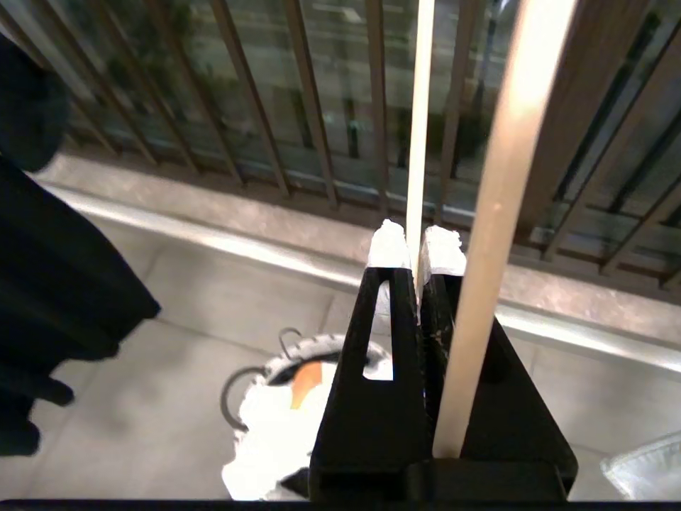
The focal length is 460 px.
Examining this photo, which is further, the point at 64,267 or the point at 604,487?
the point at 604,487

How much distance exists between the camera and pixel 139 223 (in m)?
1.45

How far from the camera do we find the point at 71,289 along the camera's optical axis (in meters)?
0.74

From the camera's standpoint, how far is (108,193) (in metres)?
1.36

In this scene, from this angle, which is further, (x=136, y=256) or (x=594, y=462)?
(x=136, y=256)

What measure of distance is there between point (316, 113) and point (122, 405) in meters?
0.98

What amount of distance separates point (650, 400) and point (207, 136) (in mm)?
1303

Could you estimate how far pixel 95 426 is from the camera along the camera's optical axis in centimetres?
131.3

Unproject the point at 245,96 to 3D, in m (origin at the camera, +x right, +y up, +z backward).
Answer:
(-0.189, 0.321, -0.950)

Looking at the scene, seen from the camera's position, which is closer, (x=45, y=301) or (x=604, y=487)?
(x=45, y=301)

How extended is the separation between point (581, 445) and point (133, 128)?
4.563 feet

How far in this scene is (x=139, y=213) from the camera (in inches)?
54.03

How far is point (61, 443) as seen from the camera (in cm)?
130.9

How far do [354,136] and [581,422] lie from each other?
35.71 inches

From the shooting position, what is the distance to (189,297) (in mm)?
1436

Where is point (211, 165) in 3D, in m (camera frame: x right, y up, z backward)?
(-0.342, 0.240, -1.260)

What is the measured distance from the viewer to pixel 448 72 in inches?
28.19

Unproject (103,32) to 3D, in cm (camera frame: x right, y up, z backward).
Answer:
(-47.3, 44.8, -96.1)

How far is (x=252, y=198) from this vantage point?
1.24 metres

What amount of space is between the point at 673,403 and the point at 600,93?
0.91 meters

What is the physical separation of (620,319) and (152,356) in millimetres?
1241

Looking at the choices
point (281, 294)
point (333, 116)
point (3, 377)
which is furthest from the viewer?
point (281, 294)

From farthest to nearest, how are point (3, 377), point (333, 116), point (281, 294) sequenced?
point (281, 294) → point (333, 116) → point (3, 377)
